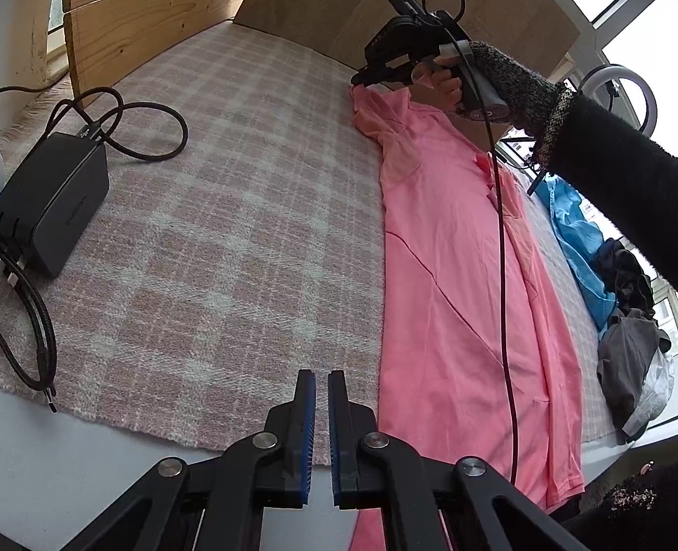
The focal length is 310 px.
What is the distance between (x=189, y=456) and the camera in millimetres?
116

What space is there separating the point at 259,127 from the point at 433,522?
302 millimetres

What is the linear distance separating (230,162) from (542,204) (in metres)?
0.836

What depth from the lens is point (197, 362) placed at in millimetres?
143

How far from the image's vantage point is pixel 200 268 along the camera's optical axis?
0.169 metres

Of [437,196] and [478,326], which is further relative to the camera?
[437,196]

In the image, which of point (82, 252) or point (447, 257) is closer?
point (82, 252)

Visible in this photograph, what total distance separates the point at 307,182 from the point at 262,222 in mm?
67

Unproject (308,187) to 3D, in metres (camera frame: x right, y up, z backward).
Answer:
(-0.025, 0.074, -0.251)

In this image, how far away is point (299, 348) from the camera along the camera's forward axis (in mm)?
177

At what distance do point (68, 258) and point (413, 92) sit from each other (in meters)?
0.568

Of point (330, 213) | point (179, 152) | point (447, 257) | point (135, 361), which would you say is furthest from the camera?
point (447, 257)

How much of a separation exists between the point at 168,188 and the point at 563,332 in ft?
1.723

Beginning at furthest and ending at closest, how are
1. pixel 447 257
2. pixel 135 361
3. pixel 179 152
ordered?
1. pixel 447 257
2. pixel 179 152
3. pixel 135 361

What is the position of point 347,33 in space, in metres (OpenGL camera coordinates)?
(0.021, 0.423, -0.415)

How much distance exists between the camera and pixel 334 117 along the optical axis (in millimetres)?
336

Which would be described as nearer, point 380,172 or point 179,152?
point 179,152

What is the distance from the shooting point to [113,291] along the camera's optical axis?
134 millimetres

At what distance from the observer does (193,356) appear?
143mm

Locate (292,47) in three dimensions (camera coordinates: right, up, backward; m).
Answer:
(-0.071, 0.386, -0.412)

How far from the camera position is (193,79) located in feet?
0.835

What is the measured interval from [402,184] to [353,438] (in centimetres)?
29.6

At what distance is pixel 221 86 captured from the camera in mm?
269
